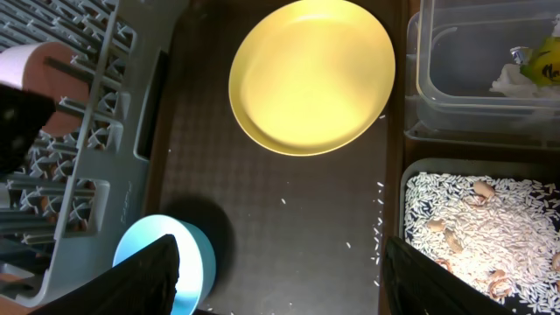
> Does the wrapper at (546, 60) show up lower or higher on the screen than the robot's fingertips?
higher
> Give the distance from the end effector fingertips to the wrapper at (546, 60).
~0.262 m
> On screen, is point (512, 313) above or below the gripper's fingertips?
below
